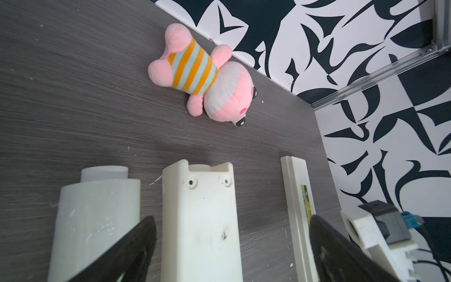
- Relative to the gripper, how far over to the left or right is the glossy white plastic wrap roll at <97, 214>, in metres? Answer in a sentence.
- To line the gripper up with the glossy white plastic wrap roll at <97, 214>, it needs to move 0.112 m to the left.
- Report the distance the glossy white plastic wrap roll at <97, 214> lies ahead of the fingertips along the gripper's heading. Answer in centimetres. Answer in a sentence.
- The forward offset of the glossy white plastic wrap roll at <97, 214> from the gripper's fingertips along the gripper's pointing direction is 3.0 cm.
